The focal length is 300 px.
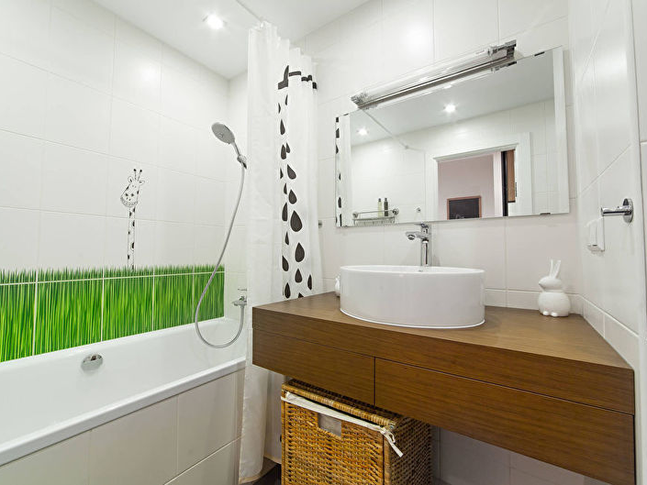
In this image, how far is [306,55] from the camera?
5.95 ft

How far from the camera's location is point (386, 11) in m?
1.54

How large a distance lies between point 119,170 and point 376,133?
1.50 meters

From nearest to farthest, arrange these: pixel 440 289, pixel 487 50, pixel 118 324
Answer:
pixel 440 289
pixel 487 50
pixel 118 324

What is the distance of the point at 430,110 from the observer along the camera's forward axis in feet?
4.55

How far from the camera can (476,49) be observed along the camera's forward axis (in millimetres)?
1276

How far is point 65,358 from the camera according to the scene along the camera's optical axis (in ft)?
4.78

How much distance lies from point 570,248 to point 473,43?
3.07 ft

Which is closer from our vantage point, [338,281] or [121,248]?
[338,281]

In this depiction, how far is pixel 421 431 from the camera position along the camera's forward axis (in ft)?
3.90

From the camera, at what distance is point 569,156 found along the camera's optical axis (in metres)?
1.09

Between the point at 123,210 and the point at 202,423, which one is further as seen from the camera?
the point at 123,210

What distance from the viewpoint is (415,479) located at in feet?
3.68

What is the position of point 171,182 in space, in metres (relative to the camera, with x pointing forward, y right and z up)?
(2.01, -1.03, 0.40)

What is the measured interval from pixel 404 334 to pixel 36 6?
7.37ft

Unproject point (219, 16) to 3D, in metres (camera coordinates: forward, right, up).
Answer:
(1.75, -0.61, 1.33)

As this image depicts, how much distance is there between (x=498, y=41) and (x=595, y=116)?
693mm

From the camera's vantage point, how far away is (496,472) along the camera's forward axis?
1167 mm

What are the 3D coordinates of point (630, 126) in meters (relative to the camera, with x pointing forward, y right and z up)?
(0.51, 0.52, 0.20)

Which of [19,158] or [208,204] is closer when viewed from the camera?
[19,158]

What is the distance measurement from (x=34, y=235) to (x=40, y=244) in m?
0.05

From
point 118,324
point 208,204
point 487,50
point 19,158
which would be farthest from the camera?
point 208,204

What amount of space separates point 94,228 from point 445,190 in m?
1.85
